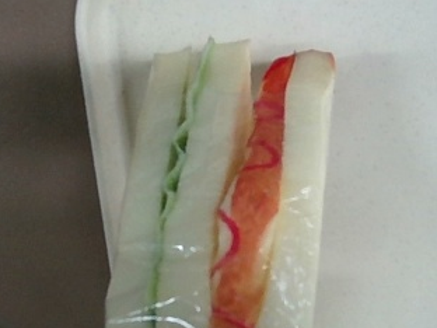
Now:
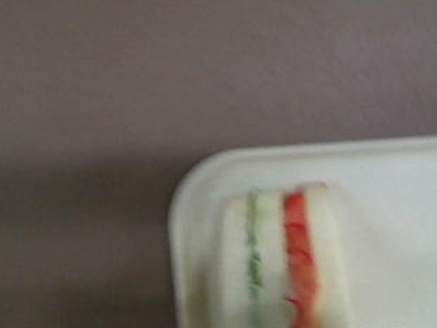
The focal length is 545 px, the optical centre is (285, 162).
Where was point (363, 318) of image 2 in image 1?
[341, 169]
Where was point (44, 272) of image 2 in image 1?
out of view
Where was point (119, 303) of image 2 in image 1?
[8, 147]
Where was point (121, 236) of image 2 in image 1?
[1, 51]
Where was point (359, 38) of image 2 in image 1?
out of view
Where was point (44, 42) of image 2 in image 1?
out of view
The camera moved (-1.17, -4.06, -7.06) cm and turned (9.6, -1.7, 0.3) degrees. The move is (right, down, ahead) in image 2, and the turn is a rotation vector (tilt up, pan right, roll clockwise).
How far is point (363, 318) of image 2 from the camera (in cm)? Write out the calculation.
In image 1: (341, 169)
Lens distortion: small
Without the rotation = (341, 169) rotated by (-9.6, 1.7, -0.3) degrees = (359, 261)
Parallax in y = 261 - 318 = -57 px
Pixels from centre = 261 - 162 = 99 px
Depth = (focal length × move down - pixels from centre × move ahead) / parallax = (545 × (-4.06) - 99 × (-7.06)) / (-57) = (-2212.7 - (-698.94)) / (-57) = -1513.76 / (-57) = 26.6 cm
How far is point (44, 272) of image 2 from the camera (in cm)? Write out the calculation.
In image 1: out of view, so can't triangulate
Estimated depth ≈ 25.8 cm
